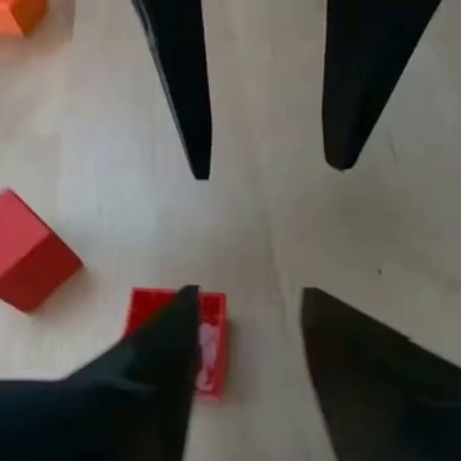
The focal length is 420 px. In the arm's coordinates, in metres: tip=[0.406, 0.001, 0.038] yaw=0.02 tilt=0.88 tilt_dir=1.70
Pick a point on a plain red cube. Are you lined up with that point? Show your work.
Plain red cube: pixel (16, 250)
Where the gripper would land if lowered vertically: (248, 348)
Offset right in the image ~ -0.077 m
Offset up in the image ~ 0.030 m
Image right, in the arm's axes = (cos(yaw), sin(yaw)) = (cos(0.02), sin(0.02)) = (1.000, 0.020)
Image up, in the arm's axes = (-sin(yaw), cos(yaw)) = (-0.020, 1.000)
Move = offset right * image right + offset up * image up = -0.077 * (1.000, 0.020) + 0.030 * (-0.020, 1.000) = (-0.078, 0.028) m
New position = tip + move = (0.406, 0.001) + (-0.078, 0.028) = (0.328, 0.029) m
Length of the move = sqrt((-0.078)**2 + 0.028**2) = 0.083 m
Lined up (within 0.02 m)? 0.083 >= 0.02, so no
